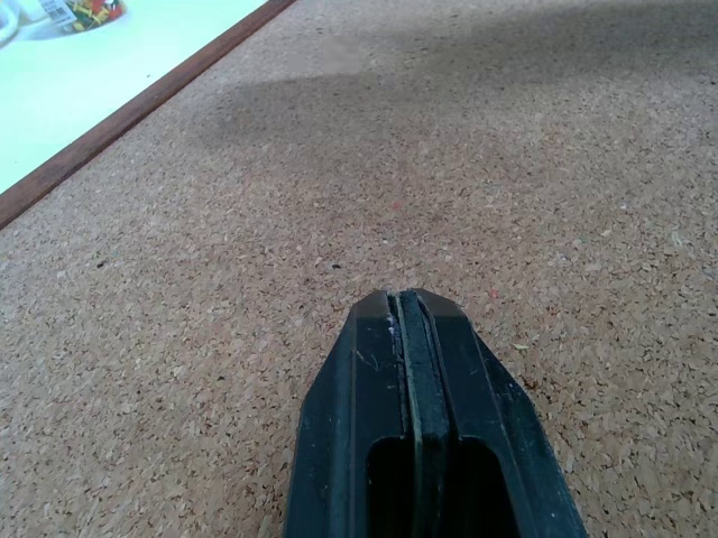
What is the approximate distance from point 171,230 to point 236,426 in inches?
3.07

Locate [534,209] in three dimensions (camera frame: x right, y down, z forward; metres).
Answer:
(0.051, -0.019, 0.129)

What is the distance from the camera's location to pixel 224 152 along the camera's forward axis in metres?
0.174

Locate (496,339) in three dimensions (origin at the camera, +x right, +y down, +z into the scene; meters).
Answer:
(0.032, 0.015, 0.103)

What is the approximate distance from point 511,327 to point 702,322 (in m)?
0.042

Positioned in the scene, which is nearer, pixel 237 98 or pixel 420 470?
pixel 420 470

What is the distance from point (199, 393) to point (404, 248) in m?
0.066

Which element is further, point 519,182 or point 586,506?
point 519,182

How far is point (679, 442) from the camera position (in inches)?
3.27

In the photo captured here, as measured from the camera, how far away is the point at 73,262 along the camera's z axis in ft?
0.474

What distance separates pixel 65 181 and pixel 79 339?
91 millimetres

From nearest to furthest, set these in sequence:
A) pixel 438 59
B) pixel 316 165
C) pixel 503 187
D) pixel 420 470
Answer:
pixel 420 470
pixel 503 187
pixel 316 165
pixel 438 59

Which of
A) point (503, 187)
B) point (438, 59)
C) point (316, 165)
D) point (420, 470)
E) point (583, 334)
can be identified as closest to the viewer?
point (420, 470)

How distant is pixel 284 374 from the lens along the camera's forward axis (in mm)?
105

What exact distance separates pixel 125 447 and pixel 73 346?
3.9cm

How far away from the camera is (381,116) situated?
0.175 meters

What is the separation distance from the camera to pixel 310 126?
178mm

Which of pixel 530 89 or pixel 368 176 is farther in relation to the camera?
pixel 530 89

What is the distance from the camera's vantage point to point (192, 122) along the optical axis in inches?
7.69

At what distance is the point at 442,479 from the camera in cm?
6.1

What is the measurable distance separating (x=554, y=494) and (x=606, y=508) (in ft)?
0.113

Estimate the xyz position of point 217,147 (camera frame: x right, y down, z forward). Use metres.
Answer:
(-0.058, -0.051, 0.178)

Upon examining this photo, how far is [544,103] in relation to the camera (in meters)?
0.163
